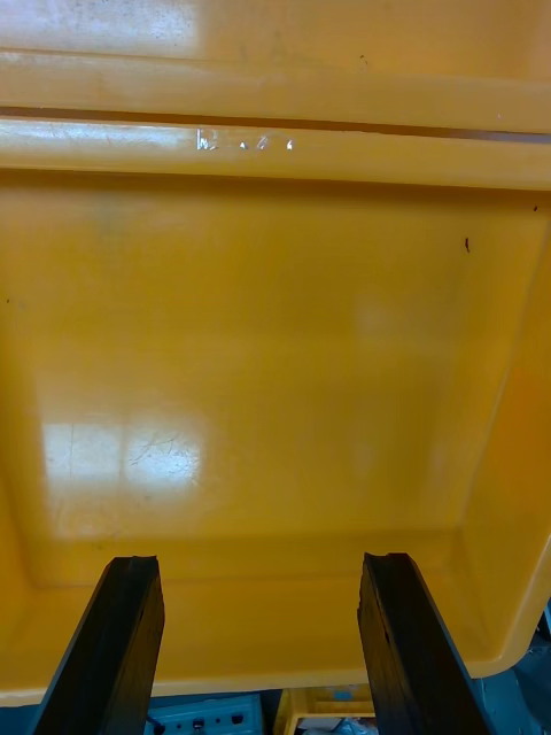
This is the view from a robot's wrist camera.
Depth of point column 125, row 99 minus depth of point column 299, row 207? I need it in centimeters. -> -8.1
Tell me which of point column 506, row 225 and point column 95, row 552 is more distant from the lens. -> point column 95, row 552
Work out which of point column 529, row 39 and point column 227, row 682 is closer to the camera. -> point column 529, row 39
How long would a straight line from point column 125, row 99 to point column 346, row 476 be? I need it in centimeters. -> 23.8
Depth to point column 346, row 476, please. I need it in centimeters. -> 29.0
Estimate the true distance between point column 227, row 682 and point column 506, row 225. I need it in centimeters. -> 30.3
